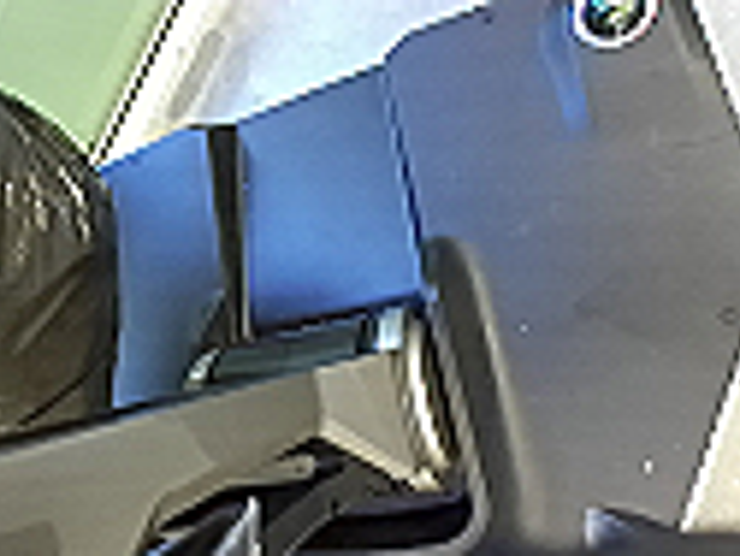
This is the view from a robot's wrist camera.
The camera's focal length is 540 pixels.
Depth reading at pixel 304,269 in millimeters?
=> ~486 millimetres
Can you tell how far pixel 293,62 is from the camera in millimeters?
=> ~823 millimetres
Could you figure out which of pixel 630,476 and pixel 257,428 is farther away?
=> pixel 630,476
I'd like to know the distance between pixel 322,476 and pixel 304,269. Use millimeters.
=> ~247 millimetres
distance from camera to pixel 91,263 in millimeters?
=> ~338 millimetres
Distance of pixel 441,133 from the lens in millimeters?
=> ~403 millimetres
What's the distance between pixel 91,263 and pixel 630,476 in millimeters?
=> ~370 millimetres
